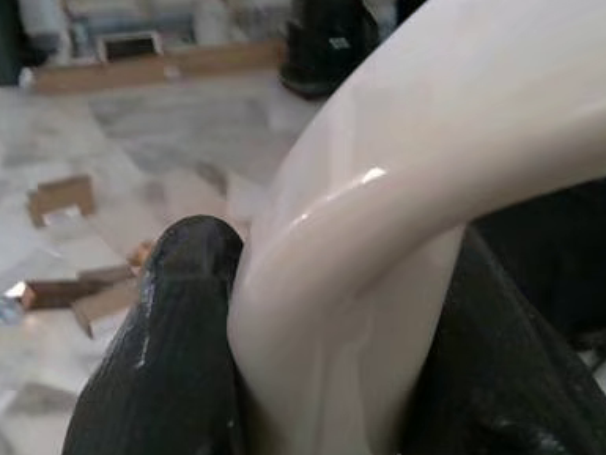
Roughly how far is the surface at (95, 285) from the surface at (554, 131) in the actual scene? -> 1.305m.
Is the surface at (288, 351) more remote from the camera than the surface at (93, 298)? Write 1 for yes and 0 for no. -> 0
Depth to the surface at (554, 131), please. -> 0.080m.
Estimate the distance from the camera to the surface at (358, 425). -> 0.070m.
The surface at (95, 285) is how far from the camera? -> 1.290m.
